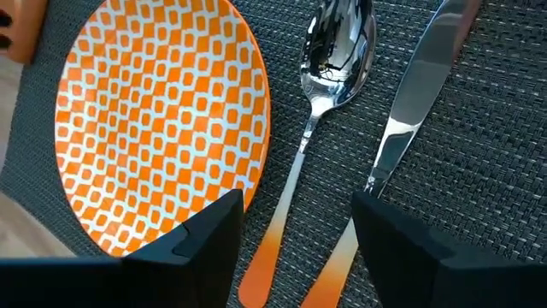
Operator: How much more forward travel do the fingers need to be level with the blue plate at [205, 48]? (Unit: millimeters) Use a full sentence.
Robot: No blue plate in view, so I can't say.
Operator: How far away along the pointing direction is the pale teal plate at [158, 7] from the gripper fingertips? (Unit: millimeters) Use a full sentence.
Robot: There isn't a pale teal plate in this view.
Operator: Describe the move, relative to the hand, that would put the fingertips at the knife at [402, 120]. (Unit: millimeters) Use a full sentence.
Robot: In gripper coordinates, the offset from the fingertips to the knife at [402, 120] is 57 mm to the right, 22 mm up and 48 mm forward.
